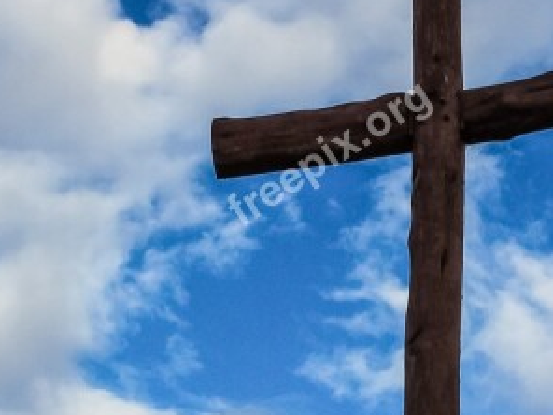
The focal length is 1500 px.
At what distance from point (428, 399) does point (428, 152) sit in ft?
7.18

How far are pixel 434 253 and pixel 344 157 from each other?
1419 mm

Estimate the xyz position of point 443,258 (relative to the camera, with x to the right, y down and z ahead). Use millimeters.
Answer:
(1424, 437, 12680)

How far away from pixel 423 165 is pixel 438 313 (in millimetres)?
1351

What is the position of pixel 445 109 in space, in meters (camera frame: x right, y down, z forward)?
(1.49, -0.86, 13.12)

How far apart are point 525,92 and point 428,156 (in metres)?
1.03

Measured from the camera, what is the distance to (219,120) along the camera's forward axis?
45.5ft

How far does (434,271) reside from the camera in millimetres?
12653

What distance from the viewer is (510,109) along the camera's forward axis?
513 inches

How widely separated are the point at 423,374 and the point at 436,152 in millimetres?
1980

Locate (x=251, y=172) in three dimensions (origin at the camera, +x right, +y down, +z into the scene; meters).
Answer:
(-0.23, -0.32, 13.84)

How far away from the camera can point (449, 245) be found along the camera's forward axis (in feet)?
41.7

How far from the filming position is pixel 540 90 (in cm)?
1308

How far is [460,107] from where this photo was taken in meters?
13.2

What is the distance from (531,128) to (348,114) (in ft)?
5.45

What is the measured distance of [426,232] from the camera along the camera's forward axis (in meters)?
12.8

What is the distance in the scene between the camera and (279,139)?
44.9 ft

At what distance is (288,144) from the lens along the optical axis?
44.9 feet
